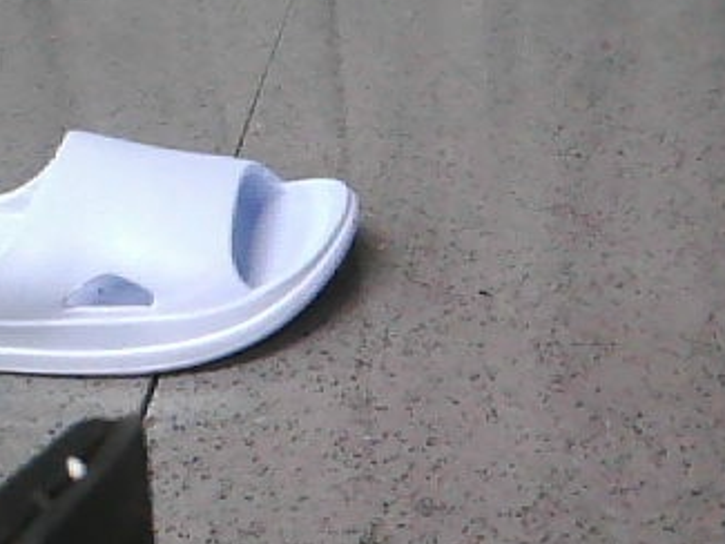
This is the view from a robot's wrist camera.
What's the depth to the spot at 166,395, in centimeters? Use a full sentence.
Measured from the camera, the spot at 166,395 is 41.2 cm away.
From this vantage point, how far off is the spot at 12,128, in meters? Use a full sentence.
The estimated depth of the spot at 12,128 from the camera is 0.604 m.
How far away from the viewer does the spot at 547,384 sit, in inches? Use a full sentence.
The spot at 547,384 lies at roughly 15.7 in from the camera.
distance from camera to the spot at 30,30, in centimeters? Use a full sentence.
The depth of the spot at 30,30 is 72.4 cm.
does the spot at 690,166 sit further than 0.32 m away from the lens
yes
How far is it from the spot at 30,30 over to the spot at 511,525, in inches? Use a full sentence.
The spot at 30,30 and the spot at 511,525 are 20.4 in apart.
